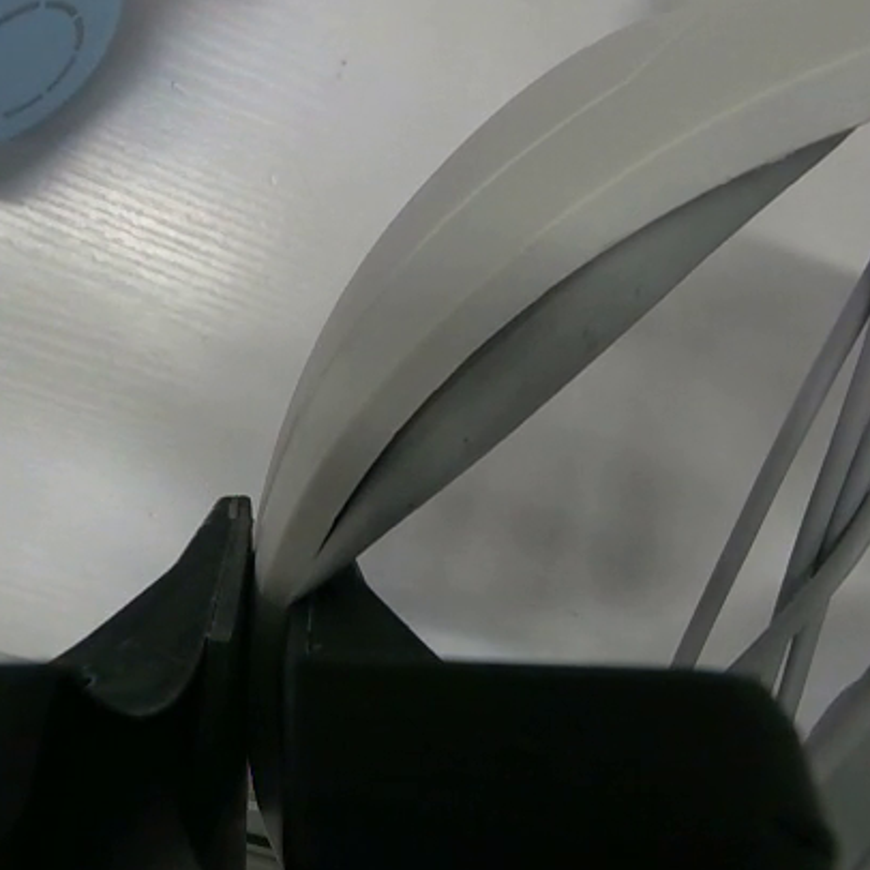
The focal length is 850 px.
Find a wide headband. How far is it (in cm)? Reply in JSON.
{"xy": [573, 168], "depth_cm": 7.9}
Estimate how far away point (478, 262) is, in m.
0.08
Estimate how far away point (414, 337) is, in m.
0.09
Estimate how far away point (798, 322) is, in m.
0.25
